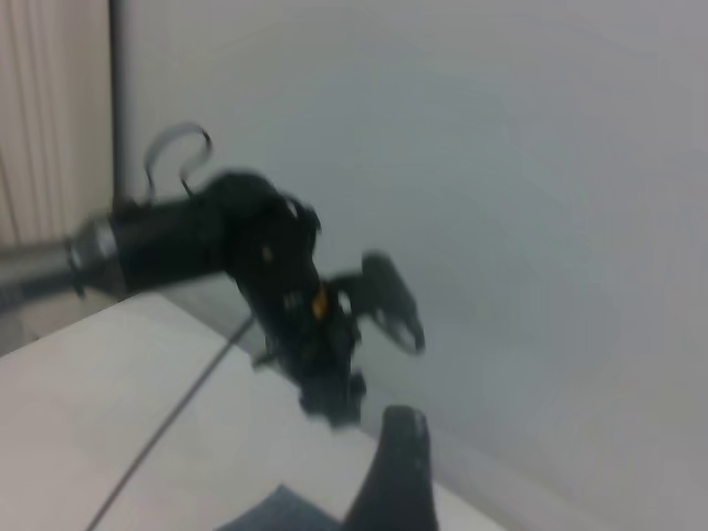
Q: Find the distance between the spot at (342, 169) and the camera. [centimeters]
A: That's 85.4 cm.
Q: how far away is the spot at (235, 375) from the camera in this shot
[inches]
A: It's about 40.3 in away.
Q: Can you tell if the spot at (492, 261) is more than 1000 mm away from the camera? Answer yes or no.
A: No.
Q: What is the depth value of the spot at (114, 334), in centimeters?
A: About 103.5 cm from the camera.
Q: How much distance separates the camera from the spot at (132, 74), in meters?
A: Roughly 1.017 m from the viewpoint.
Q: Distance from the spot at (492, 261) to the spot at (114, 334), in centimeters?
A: It comes to 59.3 cm.
